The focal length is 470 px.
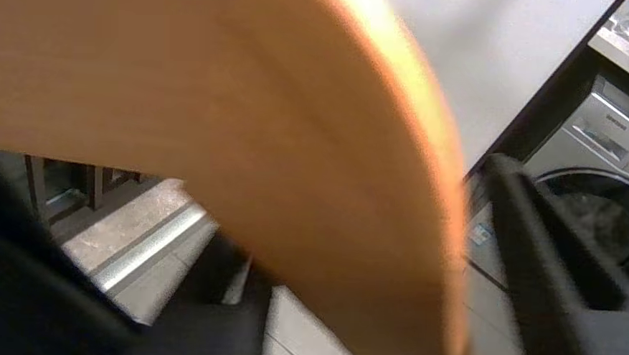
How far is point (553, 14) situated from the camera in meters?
1.126

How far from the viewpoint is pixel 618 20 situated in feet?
3.917

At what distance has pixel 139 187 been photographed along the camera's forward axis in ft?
3.720

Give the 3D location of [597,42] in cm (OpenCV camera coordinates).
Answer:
(73.8, -35.1, 117.1)

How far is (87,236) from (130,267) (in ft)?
0.407

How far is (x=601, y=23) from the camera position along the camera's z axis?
1.075 m

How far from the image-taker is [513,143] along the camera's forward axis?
1.407 metres

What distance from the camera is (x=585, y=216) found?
1289 mm

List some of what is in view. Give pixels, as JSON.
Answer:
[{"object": "hanger", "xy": [211, 103]}]

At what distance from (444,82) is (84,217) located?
1.011 m

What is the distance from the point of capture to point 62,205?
99.8 centimetres

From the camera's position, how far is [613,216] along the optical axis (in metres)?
1.253

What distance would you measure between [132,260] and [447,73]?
38.81 inches

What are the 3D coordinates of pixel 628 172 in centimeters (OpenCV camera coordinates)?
(82.4, -1.5, 116.8)

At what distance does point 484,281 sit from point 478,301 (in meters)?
0.094
